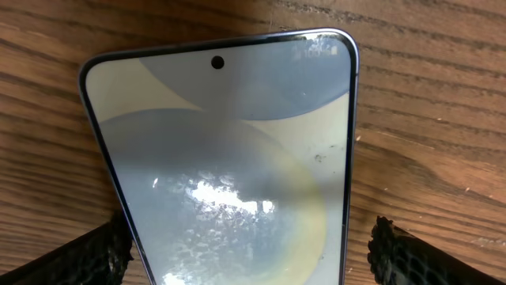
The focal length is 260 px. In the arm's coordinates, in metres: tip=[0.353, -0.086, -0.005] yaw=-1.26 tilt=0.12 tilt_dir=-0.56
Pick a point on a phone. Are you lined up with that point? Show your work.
Phone: at (222, 115)
Spot straight below the gripper: (250, 234)
Gap right in the picture ≈ -0.009 m
Gap up in the picture ≈ 0.046 m
Picture right, in the arm's axes = (cos(yaw), sin(yaw)) = (cos(-1.26), sin(-1.26)) = (0.306, -0.952)
Picture up, in the arm's axes = (-sin(yaw), cos(yaw)) = (0.952, 0.306)
Move = gap right * picture right + gap up * picture up = -0.009 * (0.306, -0.952) + 0.046 * (0.952, 0.306) = (0.041, 0.023) m
New position = tip + move = (0.353, -0.086) + (0.041, 0.023) = (0.394, -0.063) m
Distance to move = sqrt(0.041^2 + 0.023^2) = 0.047 m
Lined up (within 0.02 m)? 0.047 >= 0.02, so no
